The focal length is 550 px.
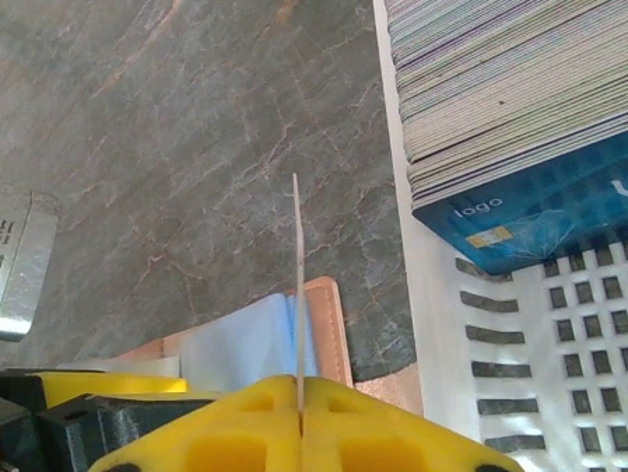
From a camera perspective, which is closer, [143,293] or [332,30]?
[332,30]

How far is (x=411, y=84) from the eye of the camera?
14.4 centimetres

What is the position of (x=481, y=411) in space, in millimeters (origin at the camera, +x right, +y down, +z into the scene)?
(43, 45, 144)

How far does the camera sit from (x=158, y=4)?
366 mm

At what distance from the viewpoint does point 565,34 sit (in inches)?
4.74

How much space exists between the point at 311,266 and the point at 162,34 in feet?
0.71

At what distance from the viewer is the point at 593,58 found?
0.12 metres

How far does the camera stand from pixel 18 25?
1.796 ft

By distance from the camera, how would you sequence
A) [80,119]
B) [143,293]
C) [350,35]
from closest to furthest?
1. [350,35]
2. [143,293]
3. [80,119]

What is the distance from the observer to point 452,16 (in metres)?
0.14

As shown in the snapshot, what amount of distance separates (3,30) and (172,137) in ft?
1.34

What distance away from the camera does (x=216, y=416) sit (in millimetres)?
77

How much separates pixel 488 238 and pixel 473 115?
0.118 ft

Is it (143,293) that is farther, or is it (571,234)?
(143,293)

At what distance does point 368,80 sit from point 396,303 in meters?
0.10

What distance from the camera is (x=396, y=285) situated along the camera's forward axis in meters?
0.20

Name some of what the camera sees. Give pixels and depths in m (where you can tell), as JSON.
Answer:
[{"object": "white perforated tray", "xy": [581, 329], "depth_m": 0.156}, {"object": "thin card", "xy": [301, 289]}]

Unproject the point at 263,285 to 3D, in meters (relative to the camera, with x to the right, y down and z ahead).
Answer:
(-0.022, 0.021, 0.239)
